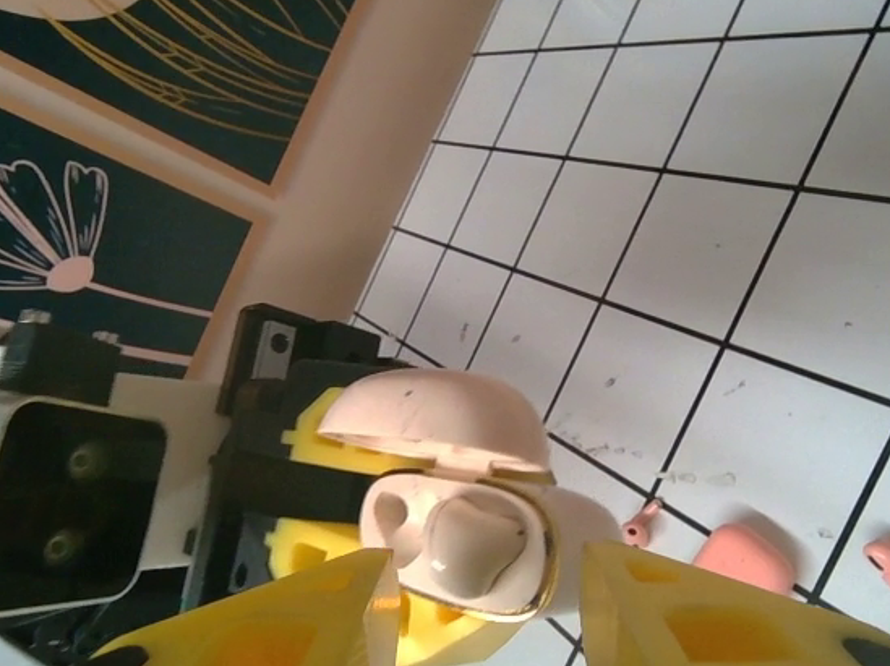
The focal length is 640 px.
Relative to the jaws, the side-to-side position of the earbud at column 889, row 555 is 18 cm right.
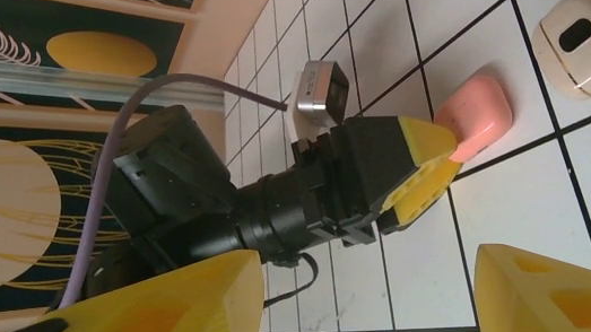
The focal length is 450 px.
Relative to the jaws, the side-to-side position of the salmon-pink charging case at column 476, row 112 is 7 cm right.
